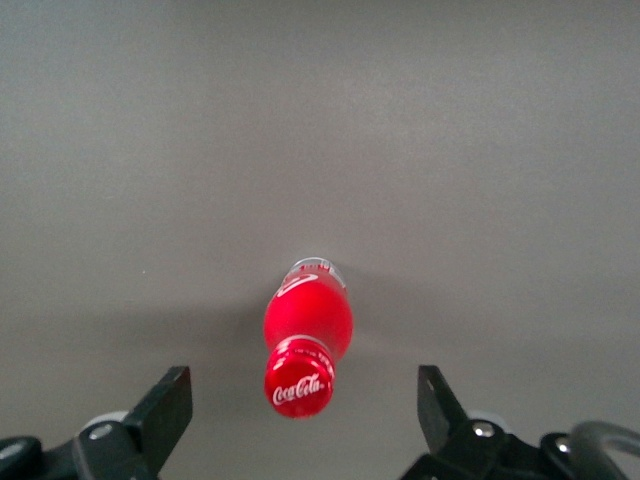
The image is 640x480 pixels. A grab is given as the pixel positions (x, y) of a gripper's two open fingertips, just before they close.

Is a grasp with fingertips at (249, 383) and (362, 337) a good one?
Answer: Yes

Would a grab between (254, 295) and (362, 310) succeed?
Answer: No

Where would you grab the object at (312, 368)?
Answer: [[250, 333], [358, 344]]

